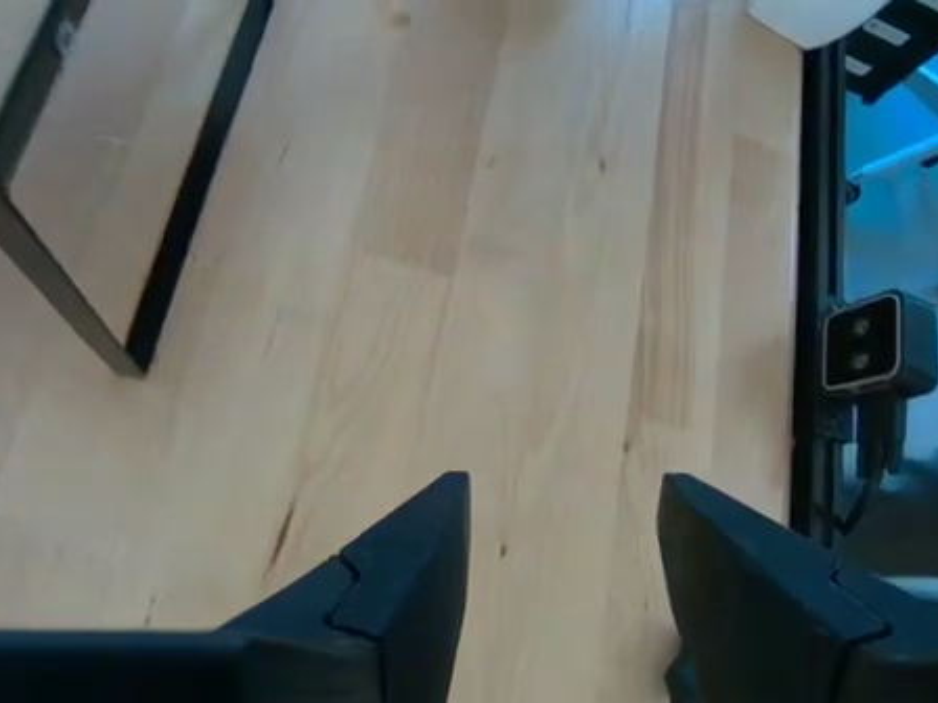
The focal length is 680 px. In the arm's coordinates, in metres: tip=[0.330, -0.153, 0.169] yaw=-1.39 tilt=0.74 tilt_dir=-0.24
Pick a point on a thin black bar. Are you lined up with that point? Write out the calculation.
Thin black bar: pixel (40, 65)
Going straight down, the gripper lands at: (376, 562)
Gap right in the image ≈ -0.096 m
Gap up in the image ≈ 0.084 m
Image right, in the arm's axes = (cos(yaw), sin(yaw)) = (cos(-1.39), sin(-1.39)) = (0.180, -0.984)
Image up, in the arm's axes = (-sin(yaw), cos(yaw)) = (0.984, 0.180)
Move = gap right * image right + gap up * image up = -0.096 * (0.180, -0.984) + 0.084 * (0.984, 0.180) = (0.065, 0.110) m
New position = tip + move = (0.330, -0.153) + (0.065, 0.110) = (0.395, -0.043) m
Distance to move = sqrt(0.065^2 + 0.110^2) = 0.128 m
Lined up (within 0.02 m)? 0.128 >= 0.02, so no
